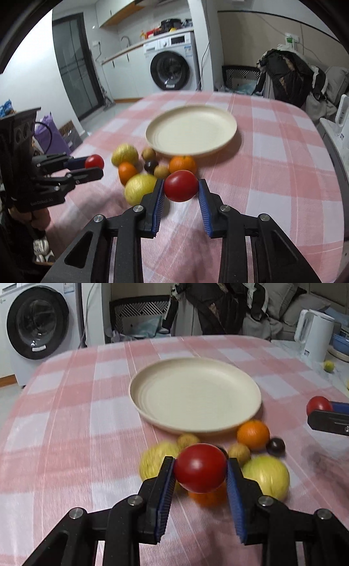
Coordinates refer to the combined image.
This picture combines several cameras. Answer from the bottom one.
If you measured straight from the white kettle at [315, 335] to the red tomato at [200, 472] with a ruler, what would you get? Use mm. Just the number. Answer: 870
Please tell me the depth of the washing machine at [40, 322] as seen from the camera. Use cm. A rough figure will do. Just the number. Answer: 105
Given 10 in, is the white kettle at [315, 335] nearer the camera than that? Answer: no
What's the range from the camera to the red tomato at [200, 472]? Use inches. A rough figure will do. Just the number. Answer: 4
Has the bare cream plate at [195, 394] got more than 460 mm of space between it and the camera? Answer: no
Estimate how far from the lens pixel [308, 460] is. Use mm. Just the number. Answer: 208
